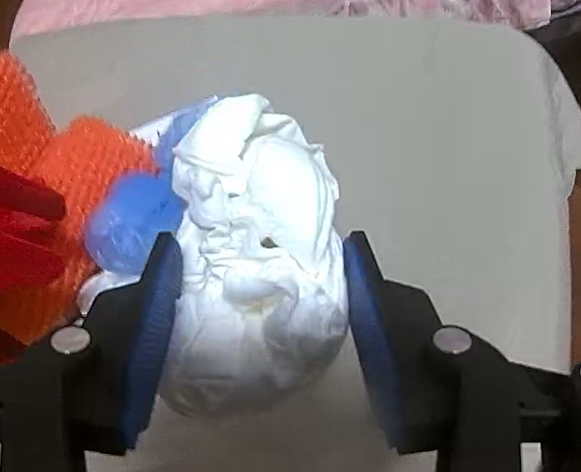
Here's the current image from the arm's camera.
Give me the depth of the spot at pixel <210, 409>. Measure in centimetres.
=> 11.0
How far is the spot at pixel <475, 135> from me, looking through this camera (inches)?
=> 12.0
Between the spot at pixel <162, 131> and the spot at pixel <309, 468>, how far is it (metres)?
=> 0.212
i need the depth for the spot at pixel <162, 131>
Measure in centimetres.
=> 29.9
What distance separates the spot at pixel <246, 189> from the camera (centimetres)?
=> 10.8
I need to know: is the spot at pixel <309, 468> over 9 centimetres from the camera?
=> Yes.
